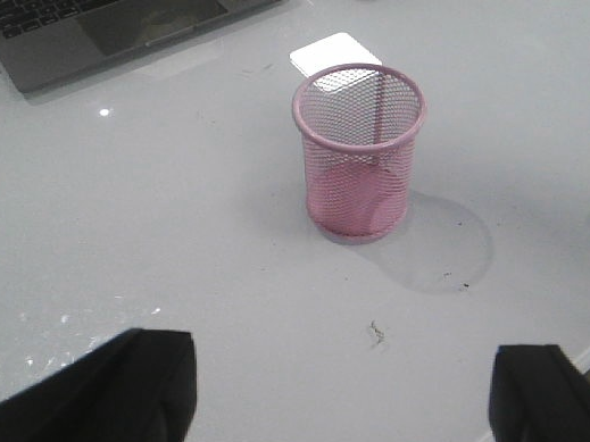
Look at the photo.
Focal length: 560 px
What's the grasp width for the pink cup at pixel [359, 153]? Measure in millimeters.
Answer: ~72 mm
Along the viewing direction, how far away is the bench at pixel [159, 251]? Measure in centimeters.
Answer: ~41.6 cm
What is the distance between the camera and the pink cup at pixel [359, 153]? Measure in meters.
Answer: ~0.342 m
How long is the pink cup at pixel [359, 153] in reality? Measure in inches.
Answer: ~5.1 in
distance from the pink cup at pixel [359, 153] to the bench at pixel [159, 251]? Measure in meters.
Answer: ~0.176 m
